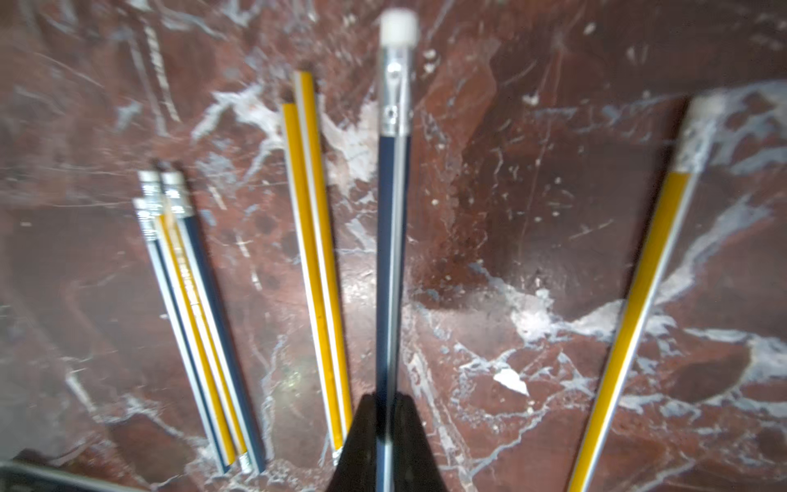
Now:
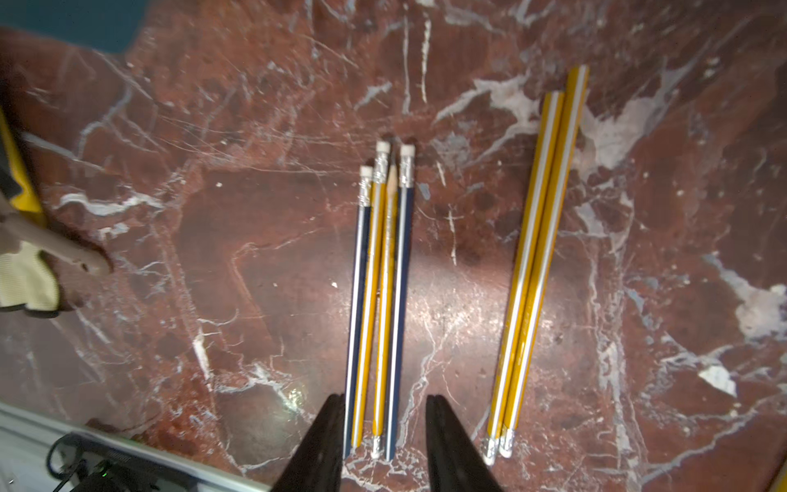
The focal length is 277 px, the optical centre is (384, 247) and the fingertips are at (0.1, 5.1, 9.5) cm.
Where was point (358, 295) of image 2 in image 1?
[179, 327]
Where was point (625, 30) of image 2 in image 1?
[338, 24]
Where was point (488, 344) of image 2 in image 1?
[311, 362]
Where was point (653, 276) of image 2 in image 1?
[432, 288]
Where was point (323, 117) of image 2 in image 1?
[90, 144]
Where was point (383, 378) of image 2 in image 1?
[229, 401]
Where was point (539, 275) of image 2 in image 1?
[325, 297]
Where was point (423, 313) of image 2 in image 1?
[248, 337]
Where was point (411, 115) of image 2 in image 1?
[170, 136]
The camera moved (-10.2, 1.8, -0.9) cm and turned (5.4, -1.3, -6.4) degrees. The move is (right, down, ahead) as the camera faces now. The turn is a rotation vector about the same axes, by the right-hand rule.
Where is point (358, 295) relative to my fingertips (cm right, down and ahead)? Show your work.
Match in image 1: (179, 327)
Lens distortion: small
Without the rotation = (179, 327) rotated by (-5.4, 1.3, 6.4) degrees = (174, 331)
Parallax in x = 174 - 358 = -184 px
Pixels from centre = 174 - 384 = -210 px
Depth = (focal length · move right - pixels from centre · move ahead) / parallax = (277 · (-10.2) - (-210) · (-0.9)) / (-184) = (-2825.4 - 189) / (-184) = -3014.4 / (-184) = 16.4 cm
Right of the camera ≈ -1.5 cm
Down from the camera ≈ 2.6 cm
Offset = (right, down, depth) - fingertips = (-1.5, 2.6, 16.4) - (0.1, 5.1, 9.5) = (-1.6, -2.5, 6.9) cm
Between the fingers? no
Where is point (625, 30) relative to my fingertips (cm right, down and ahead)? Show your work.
Match in image 1: (338, 24)
Lens distortion: small
Without the rotation = (338, 24) rotated by (-5.4, 1.3, 6.4) degrees = (369, 61)
Parallax in x = 369 - 625 = -256 px
Pixels from centre = 369 - 384 = -15 px
Depth = (focal length · move right - pixels from centre · move ahead) / parallax = (277 · (-10.2) - (-15) · (-0.9)) / (-256) = (-2825.4 - 13.5) / (-256) = -2838.9 / (-256) = 11.1 cm
Right of the camera ≈ 9.7 cm
Down from the camera ≈ -8.1 cm
Offset = (right, down, depth) - fingertips = (9.7, -8.1, 11.1) - (0.1, 5.1, 9.5) = (9.6, -13.2, 1.6) cm
Between the fingers? no
